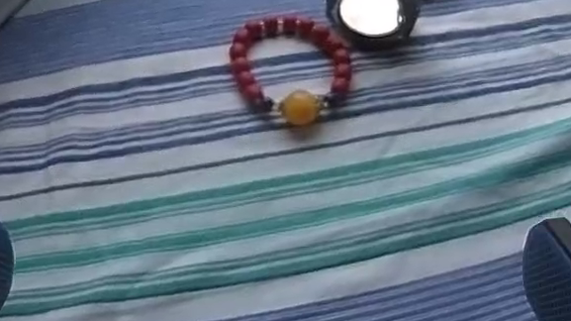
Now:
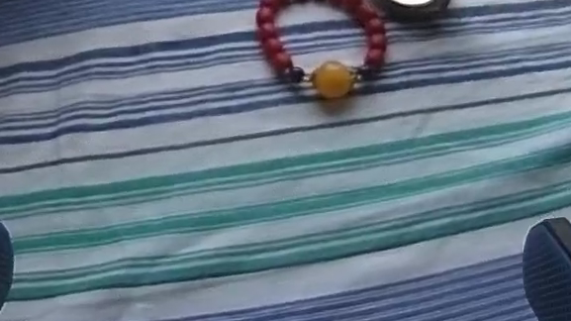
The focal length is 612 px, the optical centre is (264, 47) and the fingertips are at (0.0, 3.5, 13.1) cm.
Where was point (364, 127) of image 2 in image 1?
[331, 150]
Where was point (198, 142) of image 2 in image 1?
[176, 168]
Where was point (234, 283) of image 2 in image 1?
[210, 296]
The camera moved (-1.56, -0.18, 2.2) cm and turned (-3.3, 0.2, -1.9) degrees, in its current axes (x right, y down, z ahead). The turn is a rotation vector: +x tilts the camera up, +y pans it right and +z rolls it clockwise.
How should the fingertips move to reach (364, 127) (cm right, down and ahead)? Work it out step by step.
Same point in image 1: (331, 150)
Lens distortion: small
With the camera's turn undone = (331, 150) rotated by (3.3, -0.2, 1.9) degrees = (325, 116)
Disparity in x = 325 - 364 = -39 px
Pixels from centre = 325 - 264 = 61 px
Depth = (focal length * move right - pixels from centre * move ahead) / disparity = (612 * (-1.56) - 61 * 2.2) / (-39) = (-954.72 - 134.2) / (-39) = -1088.92 / (-39) = 27.9 cm
Right of the camera = (x - centre x) * depth / focal length = (364 - 264) * 27.9 / 612 = 4.6 cm
Down from the camera = (y - centre y) * depth / focal length = (127 - 47) * 27.9 / 612 = 3.6 cm
From the fingertips = (right, down, depth) - fingertips = (4.6, 3.6, 27.9) - (0.0, 3.5, 13.1) = (4.6, 0.1, 14.8) cm
Between the fingers? no
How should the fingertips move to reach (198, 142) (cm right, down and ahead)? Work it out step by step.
Same point in image 1: (176, 168)
Lens distortion: small
With the camera's turn undone = (176, 168) rotated by (3.3, -0.2, 1.9) degrees = (171, 129)
Disparity in x = 171 - 198 = -27 px
Pixels from centre = 171 - 264 = -93 px
Depth = (focal length * move right - pixels from centre * move ahead) / disparity = (612 * (-1.56) - (-93) * 2.2) / (-27) = (-954.72 - (-204.6)) / (-27) = -750.12 / (-27) = 27.8 cm
Right of the camera = (x - centre x) * depth / focal length = (198 - 264) * 27.8 / 612 = -3.0 cm
Down from the camera = (y - centre y) * depth / focal length = (142 - 47) * 27.8 / 612 = 4.3 cm
From the fingertips = (right, down, depth) - fingertips = (-3.0, 4.3, 27.8) - (0.0, 3.5, 13.1) = (-3.0, 0.8, 14.7) cm
Between the fingers? no
